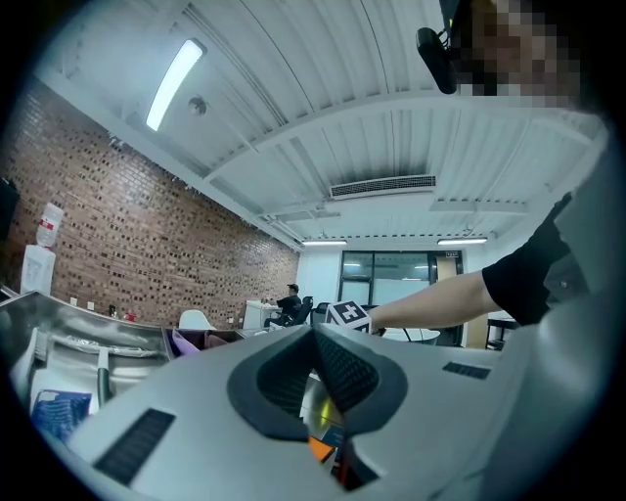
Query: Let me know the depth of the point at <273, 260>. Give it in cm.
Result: 615.1 cm
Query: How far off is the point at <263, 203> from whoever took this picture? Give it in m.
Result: 4.669 m
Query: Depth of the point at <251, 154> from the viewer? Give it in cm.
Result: 266.9 cm
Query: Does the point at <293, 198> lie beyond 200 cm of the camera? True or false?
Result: true
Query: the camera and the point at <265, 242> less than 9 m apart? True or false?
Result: true
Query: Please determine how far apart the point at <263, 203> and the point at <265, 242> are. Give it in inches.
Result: 68.5 in
